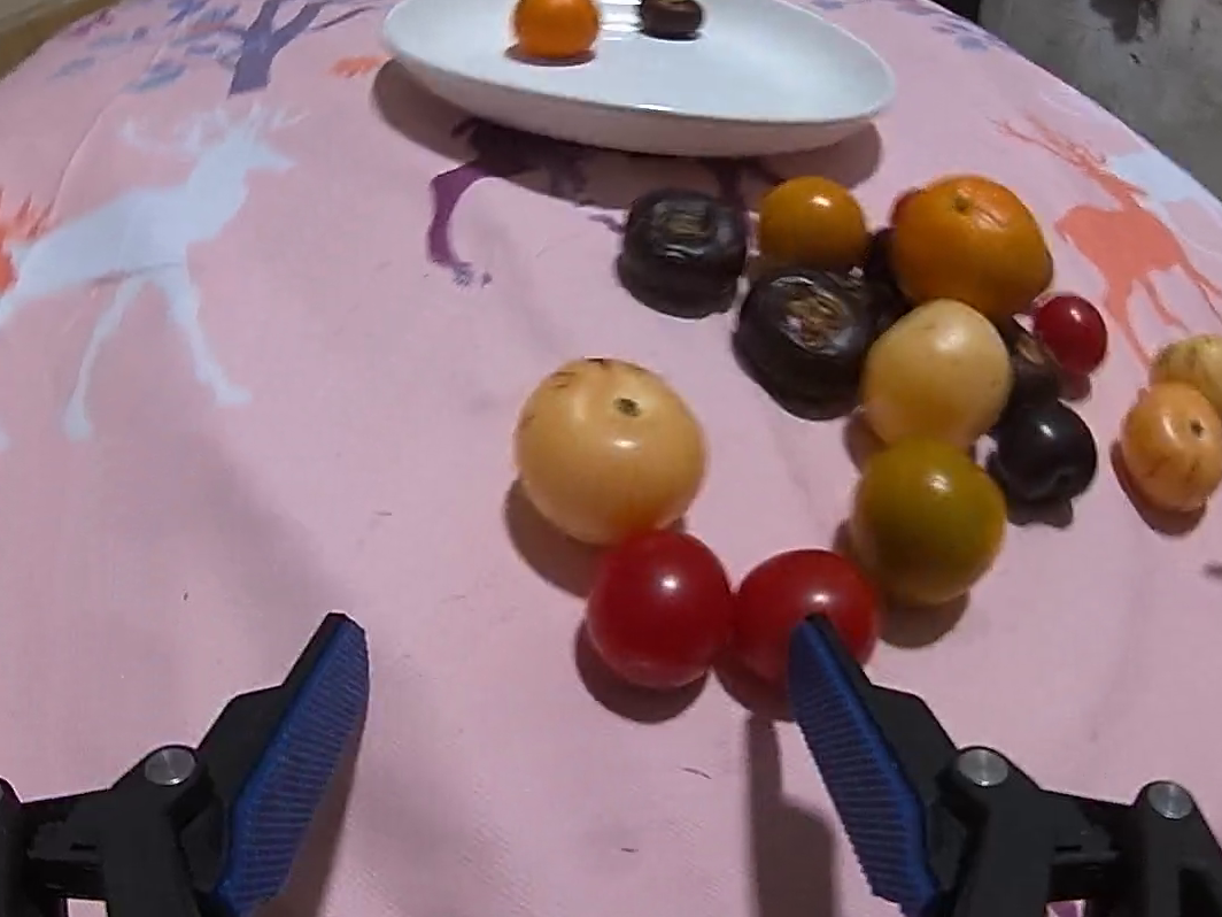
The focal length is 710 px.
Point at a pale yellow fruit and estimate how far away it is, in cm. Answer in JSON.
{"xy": [938, 371], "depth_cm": 15.5}
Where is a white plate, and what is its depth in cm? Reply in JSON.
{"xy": [766, 81], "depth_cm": 33.6}
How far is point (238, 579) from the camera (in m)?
0.14
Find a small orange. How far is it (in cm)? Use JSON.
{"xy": [556, 18], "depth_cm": 30.4}
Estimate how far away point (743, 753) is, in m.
0.12
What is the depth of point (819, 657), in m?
0.10
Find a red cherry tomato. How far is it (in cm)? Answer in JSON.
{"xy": [657, 615], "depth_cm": 12.1}
